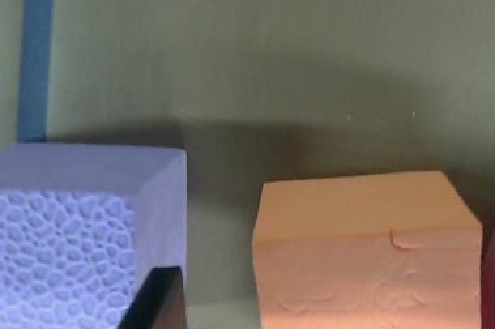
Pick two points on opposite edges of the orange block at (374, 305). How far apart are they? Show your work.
Actual span ≈ 5.7 cm
Opposite edges: (261, 310), (479, 302)
Span in pixels = √((479 - 261)² + (310 - 302)²) = 218 px
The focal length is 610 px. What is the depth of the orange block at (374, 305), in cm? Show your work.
Distance from the camera = focal length · actual span / span in pixels = 610 · 5.7 / 218 = 15.9 cm
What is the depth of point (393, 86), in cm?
20.8
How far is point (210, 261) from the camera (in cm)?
21.9
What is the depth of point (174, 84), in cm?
20.7
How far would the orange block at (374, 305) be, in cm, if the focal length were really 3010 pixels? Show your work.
Distance from the camera = focal length · actual span / span in pixels = 3010 · 5.7 / 218 = 78.7 cm
